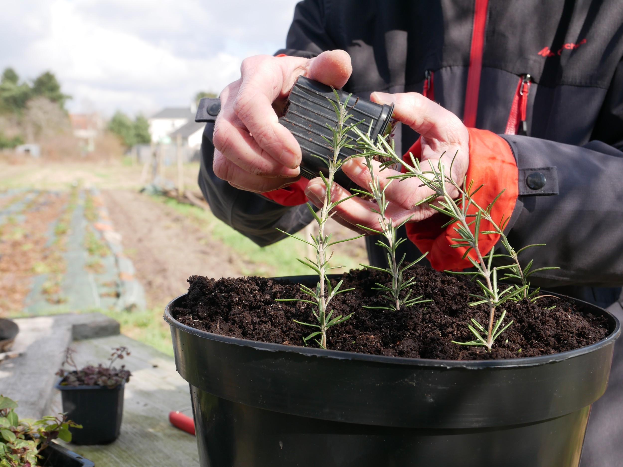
1. Could you estimate how far the small black pot with purple plant at pixel (94,398) is from the camera? No need to be exact. Tell me briefly.
72 cm, roughly.
2. Could you estimate how far the red cuff at pixel (493,181) is from the camera? No need to be exact. Tell me briefly.
51 cm, roughly.
3. Could you estimate how far the surface at (587,374) is from the camera? No need to be exact. Tell me briefly.
39 cm, roughly.
